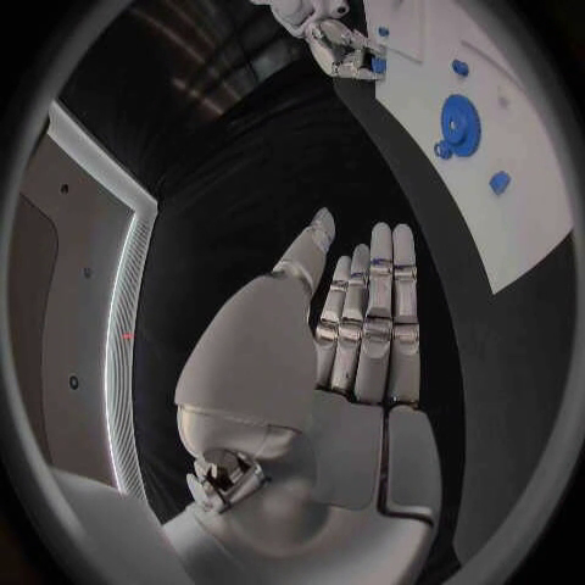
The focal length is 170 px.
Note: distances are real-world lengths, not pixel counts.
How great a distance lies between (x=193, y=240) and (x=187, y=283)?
22.5 cm

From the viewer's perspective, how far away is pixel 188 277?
2.578 ft

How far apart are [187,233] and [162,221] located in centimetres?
48.6

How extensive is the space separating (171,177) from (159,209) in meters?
0.267

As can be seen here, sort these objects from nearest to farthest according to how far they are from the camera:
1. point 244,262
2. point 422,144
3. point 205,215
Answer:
point 422,144 < point 244,262 < point 205,215

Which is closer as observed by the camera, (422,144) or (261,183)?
(422,144)

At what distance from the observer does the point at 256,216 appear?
753 millimetres

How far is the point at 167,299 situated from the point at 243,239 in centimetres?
56.2

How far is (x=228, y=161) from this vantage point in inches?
39.51

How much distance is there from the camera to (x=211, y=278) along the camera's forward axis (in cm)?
73.1

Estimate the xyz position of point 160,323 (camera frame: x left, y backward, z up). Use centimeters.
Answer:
(79.2, -77.0, -15.5)

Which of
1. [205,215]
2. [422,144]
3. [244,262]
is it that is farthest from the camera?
[205,215]

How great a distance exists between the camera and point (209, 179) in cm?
101.0

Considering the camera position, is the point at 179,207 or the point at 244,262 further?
the point at 179,207

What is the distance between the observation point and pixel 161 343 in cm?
73.0

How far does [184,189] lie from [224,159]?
1.338 ft

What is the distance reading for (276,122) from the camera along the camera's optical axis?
0.972 metres

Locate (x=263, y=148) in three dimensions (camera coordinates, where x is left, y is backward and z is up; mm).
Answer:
(201, -911, 745)

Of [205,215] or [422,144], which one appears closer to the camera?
[422,144]

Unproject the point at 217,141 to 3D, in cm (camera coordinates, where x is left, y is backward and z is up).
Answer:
(65.8, -109.5, 101.5)

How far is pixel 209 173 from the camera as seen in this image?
40.94 inches

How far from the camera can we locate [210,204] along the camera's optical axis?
2.991 feet

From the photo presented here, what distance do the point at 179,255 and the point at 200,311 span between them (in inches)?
15.82
